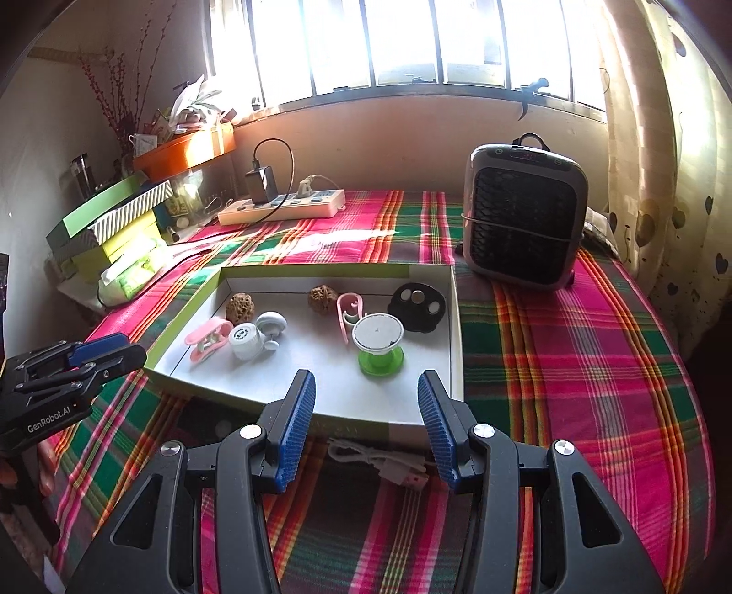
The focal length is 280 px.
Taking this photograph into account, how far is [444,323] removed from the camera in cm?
22.5

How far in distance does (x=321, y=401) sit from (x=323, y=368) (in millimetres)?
28

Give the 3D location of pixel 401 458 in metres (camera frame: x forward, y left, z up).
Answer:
(0.135, -0.020, -0.082)

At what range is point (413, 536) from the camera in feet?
0.360

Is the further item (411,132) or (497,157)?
(411,132)

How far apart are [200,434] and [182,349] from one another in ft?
0.369

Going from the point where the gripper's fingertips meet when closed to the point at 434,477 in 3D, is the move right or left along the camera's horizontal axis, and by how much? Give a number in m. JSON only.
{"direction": "right", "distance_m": 0.039}

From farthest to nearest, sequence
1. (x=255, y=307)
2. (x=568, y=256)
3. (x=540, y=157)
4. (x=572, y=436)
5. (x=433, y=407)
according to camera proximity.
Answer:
(x=255, y=307), (x=568, y=256), (x=540, y=157), (x=572, y=436), (x=433, y=407)

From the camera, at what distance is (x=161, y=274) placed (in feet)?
1.222

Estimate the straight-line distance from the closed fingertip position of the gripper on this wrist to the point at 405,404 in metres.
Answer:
0.060

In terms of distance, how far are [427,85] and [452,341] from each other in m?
0.515

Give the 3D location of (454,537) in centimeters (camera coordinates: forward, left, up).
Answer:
(10.5, -4.8, -12.1)

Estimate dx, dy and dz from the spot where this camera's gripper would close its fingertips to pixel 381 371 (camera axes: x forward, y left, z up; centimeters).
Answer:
(6.3, -1.1, -0.9)

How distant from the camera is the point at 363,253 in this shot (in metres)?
0.333

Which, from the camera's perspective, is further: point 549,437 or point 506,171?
point 506,171

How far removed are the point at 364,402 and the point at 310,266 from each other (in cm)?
13.7

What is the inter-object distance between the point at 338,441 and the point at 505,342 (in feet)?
0.481

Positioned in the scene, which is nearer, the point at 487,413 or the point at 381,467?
the point at 381,467

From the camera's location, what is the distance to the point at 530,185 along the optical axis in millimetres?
187

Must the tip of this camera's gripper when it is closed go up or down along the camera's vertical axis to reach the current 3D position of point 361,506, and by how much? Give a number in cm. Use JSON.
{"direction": "down", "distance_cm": 7.4}

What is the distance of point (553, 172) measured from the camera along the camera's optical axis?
0.170 metres

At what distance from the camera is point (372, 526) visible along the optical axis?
117 millimetres

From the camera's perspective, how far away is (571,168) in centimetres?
16.3

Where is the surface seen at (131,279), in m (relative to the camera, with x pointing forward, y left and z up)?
(0.325, 0.359, 0.042)

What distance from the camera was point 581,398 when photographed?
15.1cm

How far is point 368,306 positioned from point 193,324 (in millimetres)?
173

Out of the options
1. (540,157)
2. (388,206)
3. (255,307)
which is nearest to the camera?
(540,157)
